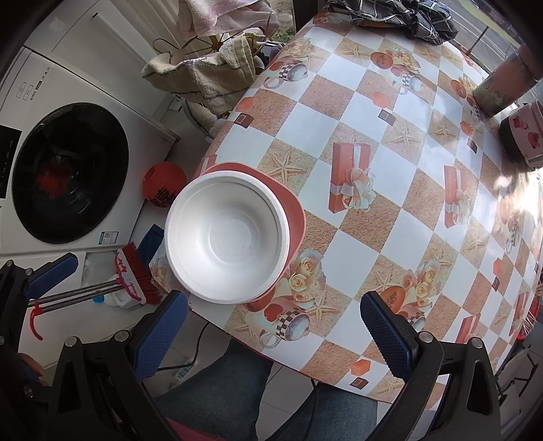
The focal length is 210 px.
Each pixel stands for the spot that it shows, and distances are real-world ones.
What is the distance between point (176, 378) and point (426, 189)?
129.3 cm

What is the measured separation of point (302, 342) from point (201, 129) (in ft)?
2.362

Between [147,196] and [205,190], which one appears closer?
[205,190]

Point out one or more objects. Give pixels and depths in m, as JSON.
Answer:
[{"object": "salmon-red plastic plate", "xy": [292, 210], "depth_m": 0.221}, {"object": "worktop", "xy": [356, 129], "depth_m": 0.241}]

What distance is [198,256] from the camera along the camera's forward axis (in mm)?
220

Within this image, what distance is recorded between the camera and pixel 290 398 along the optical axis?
0.794 meters

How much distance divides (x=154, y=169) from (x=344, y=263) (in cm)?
77.3

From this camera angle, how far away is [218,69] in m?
0.317

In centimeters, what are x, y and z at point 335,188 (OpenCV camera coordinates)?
(7.6, -5.4, 24.6)

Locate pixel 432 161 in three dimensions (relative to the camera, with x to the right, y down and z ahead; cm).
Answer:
(22.8, -10.0, 22.4)

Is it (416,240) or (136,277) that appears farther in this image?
(136,277)

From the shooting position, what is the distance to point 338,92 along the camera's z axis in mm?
243

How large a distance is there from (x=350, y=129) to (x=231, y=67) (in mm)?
278

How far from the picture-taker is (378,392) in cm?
22.8

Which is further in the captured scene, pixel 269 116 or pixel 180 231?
pixel 269 116

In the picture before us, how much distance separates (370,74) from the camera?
0.235 metres

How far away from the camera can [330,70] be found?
243mm

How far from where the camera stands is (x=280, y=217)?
7.41 inches
